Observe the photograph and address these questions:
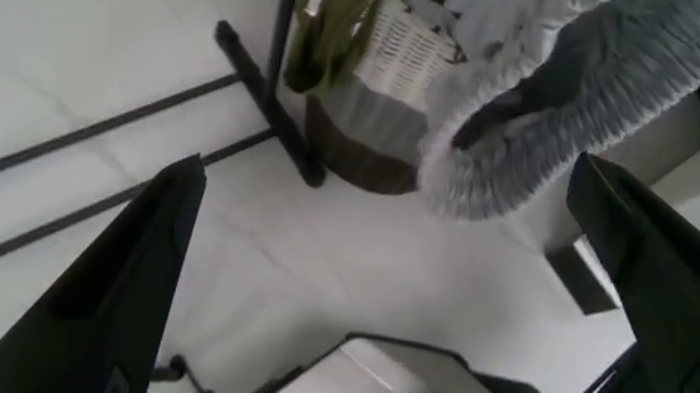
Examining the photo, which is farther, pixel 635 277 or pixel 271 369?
pixel 271 369

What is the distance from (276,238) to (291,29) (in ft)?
1.257

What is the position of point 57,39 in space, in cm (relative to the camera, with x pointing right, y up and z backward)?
(-57.7, 31.1, -93.6)

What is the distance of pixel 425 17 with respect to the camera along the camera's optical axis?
1.895ft

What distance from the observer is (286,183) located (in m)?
0.951

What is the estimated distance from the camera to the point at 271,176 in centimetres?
94.7

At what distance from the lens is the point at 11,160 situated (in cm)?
82.1

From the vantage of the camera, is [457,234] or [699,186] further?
[457,234]

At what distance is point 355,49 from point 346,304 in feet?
1.566

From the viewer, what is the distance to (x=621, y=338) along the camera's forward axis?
1.018m

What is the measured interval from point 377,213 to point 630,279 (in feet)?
2.594

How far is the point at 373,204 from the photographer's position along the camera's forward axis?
3.229 feet

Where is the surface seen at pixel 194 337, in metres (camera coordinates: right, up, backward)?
(-0.257, -0.232, -0.805)

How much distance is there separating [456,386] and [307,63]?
0.444 meters

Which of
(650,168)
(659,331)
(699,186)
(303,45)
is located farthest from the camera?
(650,168)

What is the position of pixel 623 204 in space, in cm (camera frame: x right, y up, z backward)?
(11.2, -0.3, -19.6)

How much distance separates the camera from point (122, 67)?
94.8cm

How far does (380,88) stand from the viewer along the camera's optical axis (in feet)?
2.280

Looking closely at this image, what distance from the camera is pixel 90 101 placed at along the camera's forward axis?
2.971 ft

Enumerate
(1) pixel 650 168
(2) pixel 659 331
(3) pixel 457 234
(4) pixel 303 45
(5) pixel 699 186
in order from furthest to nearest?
1. (1) pixel 650 168
2. (3) pixel 457 234
3. (5) pixel 699 186
4. (4) pixel 303 45
5. (2) pixel 659 331

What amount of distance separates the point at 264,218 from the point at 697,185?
2.451ft

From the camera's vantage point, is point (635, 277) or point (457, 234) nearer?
point (635, 277)

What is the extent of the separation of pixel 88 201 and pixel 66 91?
0.759ft
